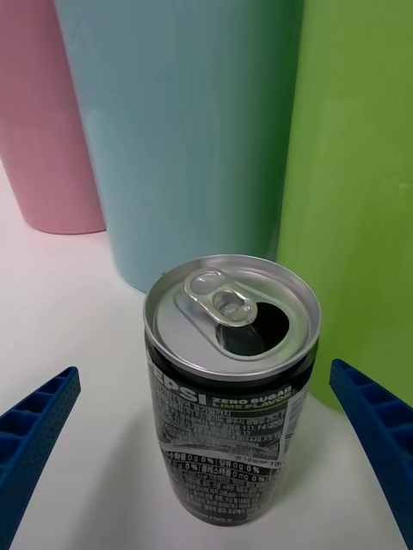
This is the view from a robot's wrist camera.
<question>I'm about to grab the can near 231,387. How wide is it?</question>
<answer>4.7 cm.</answer>
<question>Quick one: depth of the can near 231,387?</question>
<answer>8.5 cm.</answer>
